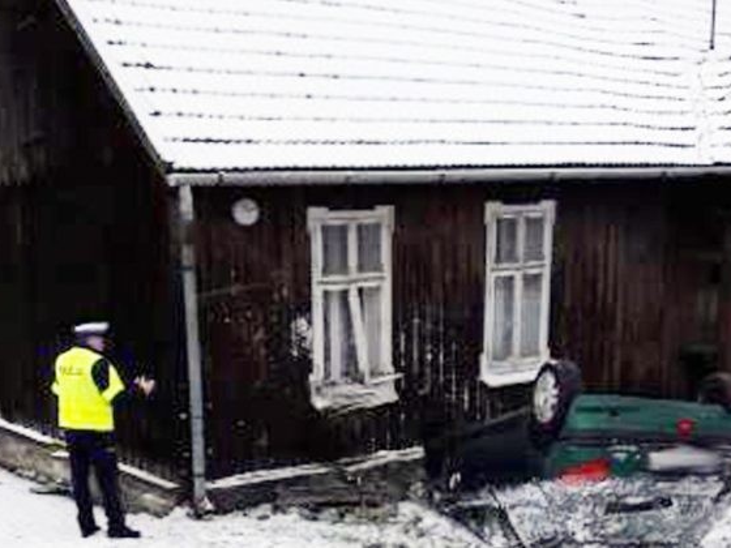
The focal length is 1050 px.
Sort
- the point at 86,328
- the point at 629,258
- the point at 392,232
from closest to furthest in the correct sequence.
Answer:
the point at 86,328
the point at 392,232
the point at 629,258

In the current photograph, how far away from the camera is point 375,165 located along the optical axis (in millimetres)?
8968

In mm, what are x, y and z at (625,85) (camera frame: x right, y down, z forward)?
(3053, -2212, 12228)

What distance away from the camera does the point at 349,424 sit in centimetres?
949

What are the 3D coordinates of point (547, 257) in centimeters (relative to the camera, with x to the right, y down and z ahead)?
(186, -17, 1066)

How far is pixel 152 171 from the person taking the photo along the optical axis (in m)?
8.64

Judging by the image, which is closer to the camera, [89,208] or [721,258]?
[89,208]

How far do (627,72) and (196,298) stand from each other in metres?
6.66

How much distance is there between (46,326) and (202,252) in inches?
99.1

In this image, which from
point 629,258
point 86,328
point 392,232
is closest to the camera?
point 86,328

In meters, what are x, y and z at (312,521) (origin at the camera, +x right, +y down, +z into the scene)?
(-0.44, 2.05, 8.66)

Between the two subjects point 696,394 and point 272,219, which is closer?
point 272,219

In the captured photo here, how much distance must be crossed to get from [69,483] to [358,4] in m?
5.71

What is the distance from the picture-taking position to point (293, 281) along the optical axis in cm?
908

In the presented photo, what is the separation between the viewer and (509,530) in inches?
325

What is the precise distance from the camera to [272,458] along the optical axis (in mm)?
9024

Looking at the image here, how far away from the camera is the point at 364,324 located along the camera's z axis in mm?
9555

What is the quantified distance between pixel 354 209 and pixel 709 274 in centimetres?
465

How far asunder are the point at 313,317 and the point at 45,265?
2788 millimetres

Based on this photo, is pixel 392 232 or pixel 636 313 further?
pixel 636 313

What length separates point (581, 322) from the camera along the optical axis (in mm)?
11048

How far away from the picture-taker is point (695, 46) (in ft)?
45.4

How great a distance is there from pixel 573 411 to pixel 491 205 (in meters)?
3.30
